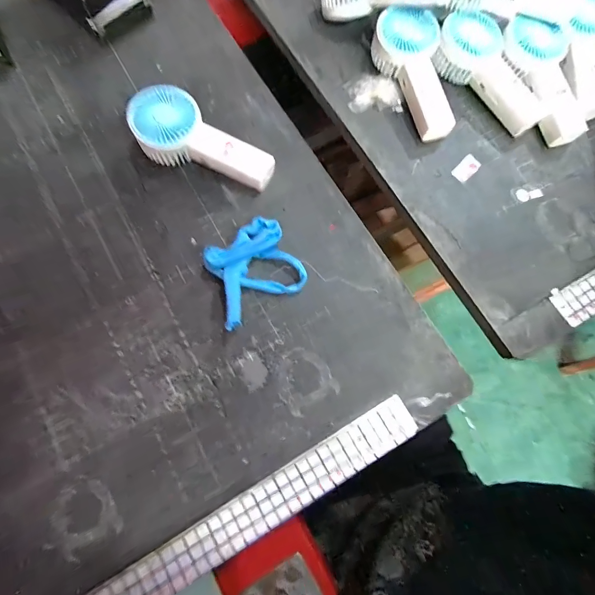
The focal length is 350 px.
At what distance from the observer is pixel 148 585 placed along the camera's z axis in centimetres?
26.2

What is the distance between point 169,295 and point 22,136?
24.0 centimetres

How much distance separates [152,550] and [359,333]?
0.23 meters

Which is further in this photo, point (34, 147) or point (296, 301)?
point (34, 147)

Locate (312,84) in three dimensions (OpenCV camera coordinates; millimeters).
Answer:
(17, -237, 383)

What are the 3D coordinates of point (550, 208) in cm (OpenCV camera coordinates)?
(25.1, -8.8, 34.4)

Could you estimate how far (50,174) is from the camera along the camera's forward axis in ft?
1.14

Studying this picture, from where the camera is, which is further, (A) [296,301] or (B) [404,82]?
(B) [404,82]

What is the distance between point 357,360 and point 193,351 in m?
0.14

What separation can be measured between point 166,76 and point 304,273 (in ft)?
0.90

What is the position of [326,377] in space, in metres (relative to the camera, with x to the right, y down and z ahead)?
(0.025, 0.070, 0.302)

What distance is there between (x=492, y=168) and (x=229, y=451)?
0.37 m

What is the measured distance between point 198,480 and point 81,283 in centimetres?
20.2

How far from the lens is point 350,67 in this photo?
1.252 feet

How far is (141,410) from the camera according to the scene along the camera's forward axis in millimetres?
292

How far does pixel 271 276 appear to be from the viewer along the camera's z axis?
12.74 inches

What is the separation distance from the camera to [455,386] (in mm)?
299

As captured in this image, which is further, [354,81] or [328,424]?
[354,81]

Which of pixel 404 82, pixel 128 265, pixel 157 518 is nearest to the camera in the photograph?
pixel 157 518

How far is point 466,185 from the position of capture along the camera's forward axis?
1.144ft

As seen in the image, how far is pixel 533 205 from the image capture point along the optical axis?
0.34 m

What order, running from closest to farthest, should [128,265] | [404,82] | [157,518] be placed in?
[157,518], [128,265], [404,82]

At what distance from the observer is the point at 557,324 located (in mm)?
316
